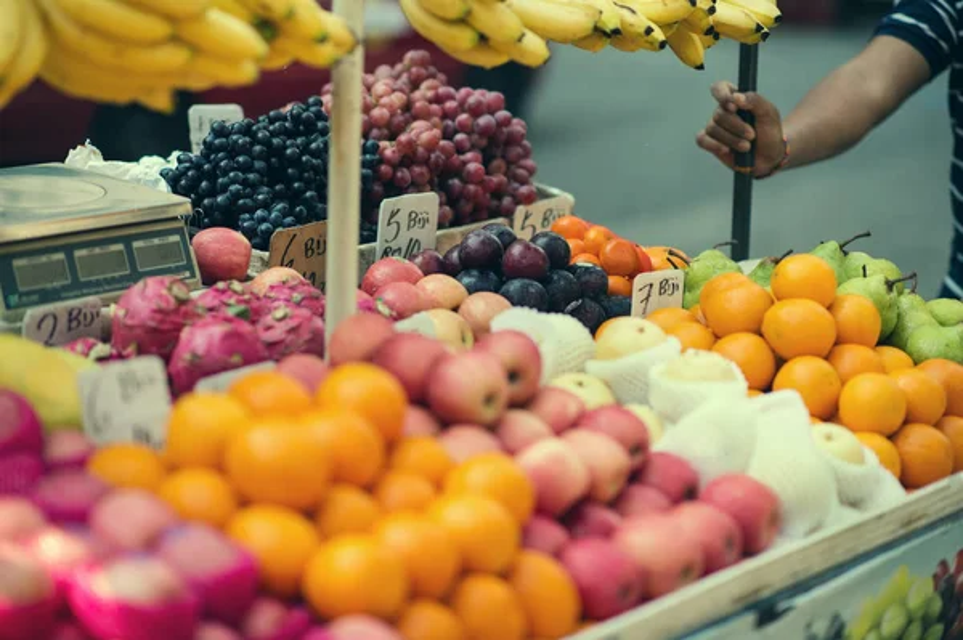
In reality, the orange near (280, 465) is 0.07 m wide.
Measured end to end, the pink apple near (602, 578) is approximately 0.07 m.
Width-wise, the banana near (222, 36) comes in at 0.03 m.
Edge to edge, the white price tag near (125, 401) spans 0.07 m.
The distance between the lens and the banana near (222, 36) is 1.27 m.
